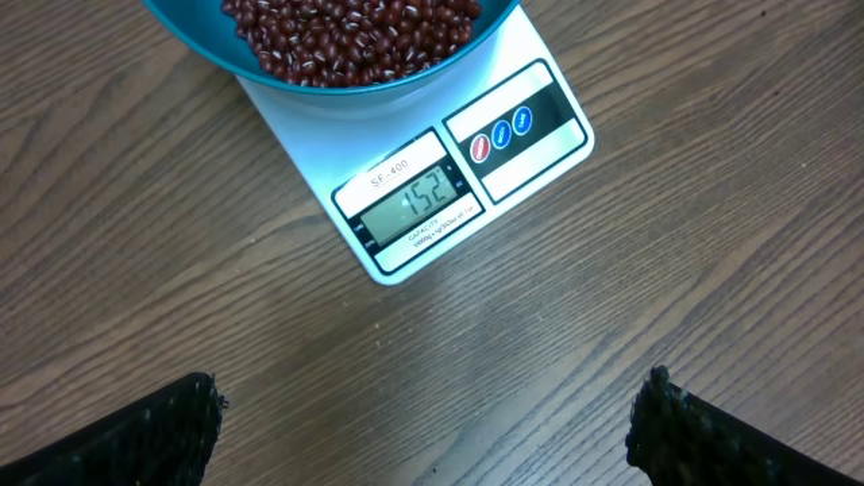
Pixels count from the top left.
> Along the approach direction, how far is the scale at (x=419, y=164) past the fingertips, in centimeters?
16.7 centimeters forward.
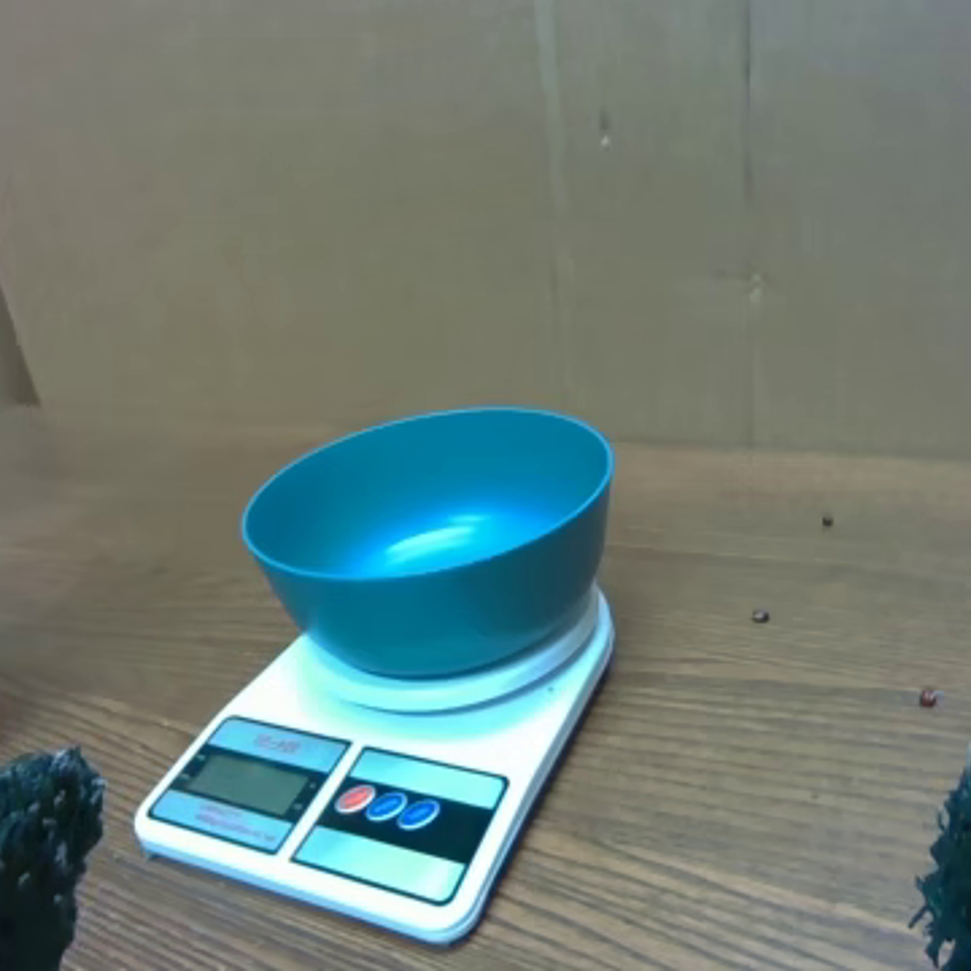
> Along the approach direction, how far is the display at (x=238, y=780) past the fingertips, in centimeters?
20.4 centimeters forward.
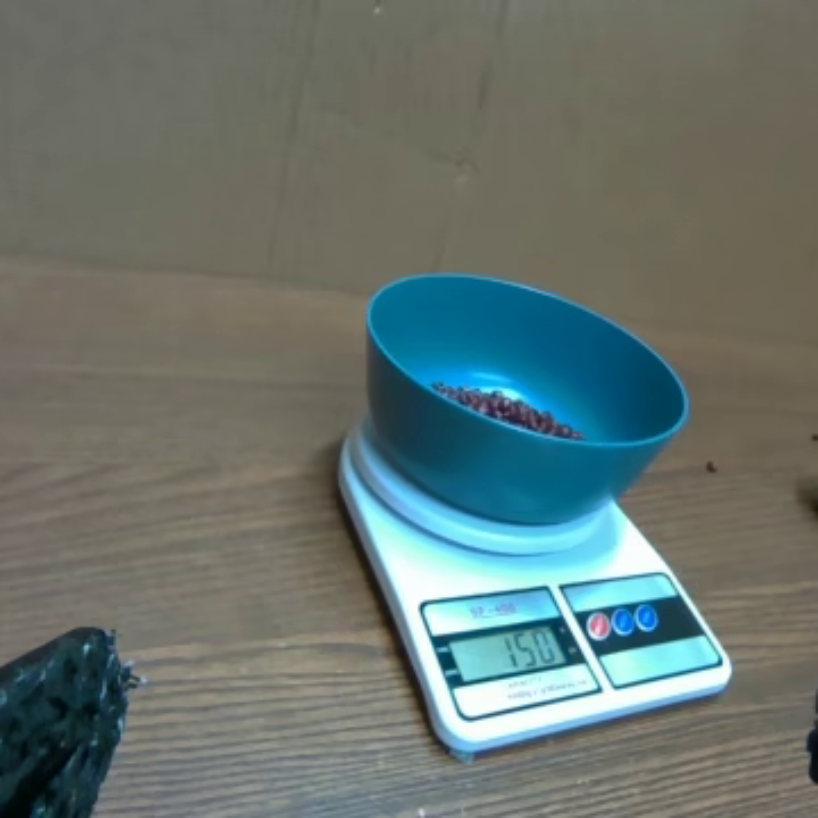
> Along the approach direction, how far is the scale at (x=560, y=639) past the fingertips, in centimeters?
18.2 centimeters forward.
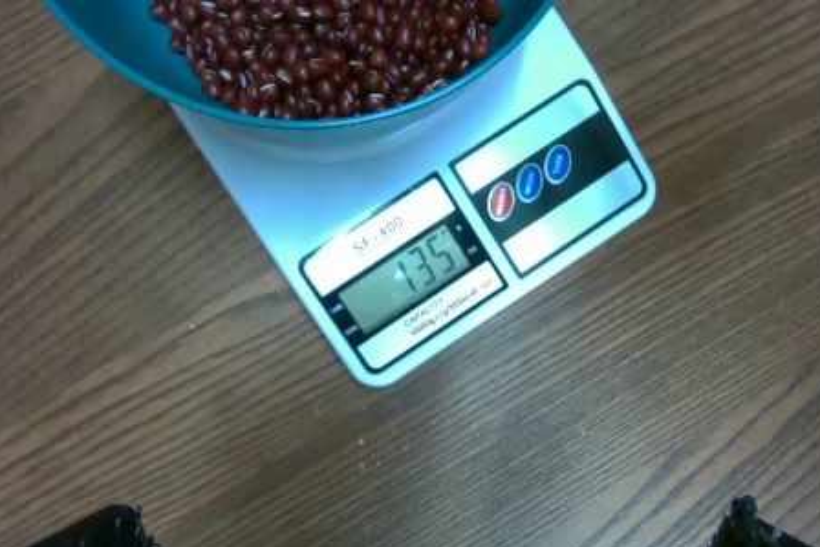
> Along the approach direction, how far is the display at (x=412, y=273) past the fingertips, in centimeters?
16.2 centimeters forward.
